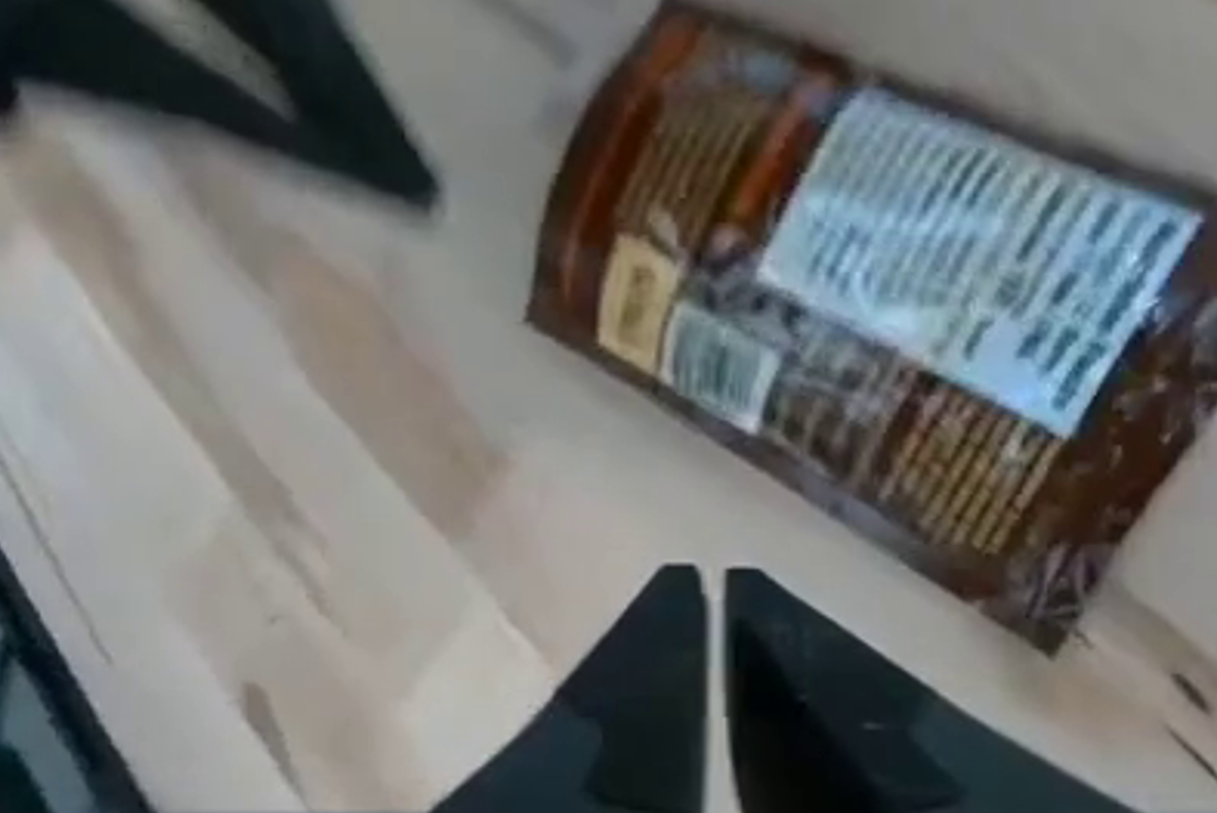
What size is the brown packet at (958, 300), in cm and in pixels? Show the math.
True size ≈ 13.5 cm
Endpoints: (610, 78), (1188, 446)
Size in the image = √((1188 - 610)² + (446 - 78)²) = 685 px
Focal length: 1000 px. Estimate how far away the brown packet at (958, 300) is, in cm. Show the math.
Depth = focal length · true size / size in the image = 1000 · 13.5 / 685 = 19.7 cm
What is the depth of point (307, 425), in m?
0.270
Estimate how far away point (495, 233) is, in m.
0.239
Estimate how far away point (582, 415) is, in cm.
22.5
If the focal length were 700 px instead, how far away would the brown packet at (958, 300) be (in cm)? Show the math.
Depth = focal length · true size / size in the image = 700 · 13.5 / 685 = 13.8 cm
